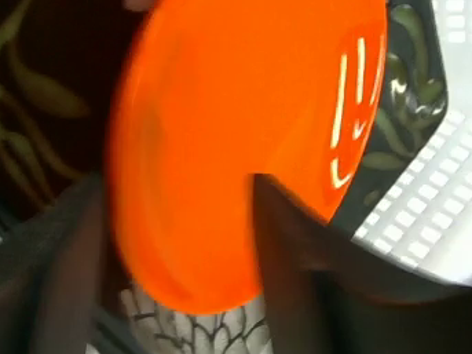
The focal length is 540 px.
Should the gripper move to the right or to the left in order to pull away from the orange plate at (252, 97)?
left
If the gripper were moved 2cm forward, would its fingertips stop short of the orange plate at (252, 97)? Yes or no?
yes
